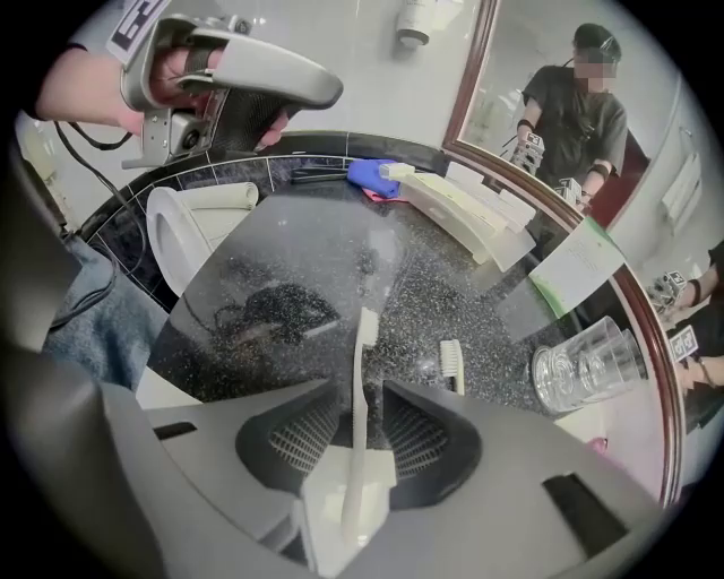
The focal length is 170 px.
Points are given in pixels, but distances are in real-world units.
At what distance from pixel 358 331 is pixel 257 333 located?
0.09m

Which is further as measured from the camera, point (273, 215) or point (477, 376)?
point (273, 215)

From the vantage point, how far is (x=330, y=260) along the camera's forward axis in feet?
0.64

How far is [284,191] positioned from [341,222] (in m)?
0.17

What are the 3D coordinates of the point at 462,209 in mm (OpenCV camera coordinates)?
(140, -121, 210)

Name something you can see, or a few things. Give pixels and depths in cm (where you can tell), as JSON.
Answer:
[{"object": "mirror", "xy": [542, 102]}, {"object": "black stone bench", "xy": [282, 260], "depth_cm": 18.8}, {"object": "white toothbrush", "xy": [356, 440], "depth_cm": 10.0}]

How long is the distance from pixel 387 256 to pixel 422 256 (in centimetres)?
5.0

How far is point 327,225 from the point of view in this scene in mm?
236

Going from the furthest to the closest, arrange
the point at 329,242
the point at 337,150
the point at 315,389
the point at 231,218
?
the point at 231,218 > the point at 337,150 > the point at 329,242 > the point at 315,389

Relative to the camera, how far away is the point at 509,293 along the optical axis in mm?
199

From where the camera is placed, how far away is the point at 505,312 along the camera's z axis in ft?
0.59

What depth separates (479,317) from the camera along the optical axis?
0.17 meters

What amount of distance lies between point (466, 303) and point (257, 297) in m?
0.23

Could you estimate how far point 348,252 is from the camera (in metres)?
0.21

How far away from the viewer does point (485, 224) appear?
7.72 inches

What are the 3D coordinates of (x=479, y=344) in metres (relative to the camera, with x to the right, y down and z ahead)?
(0.118, 0.051, 0.152)

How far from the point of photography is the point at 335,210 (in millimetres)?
262
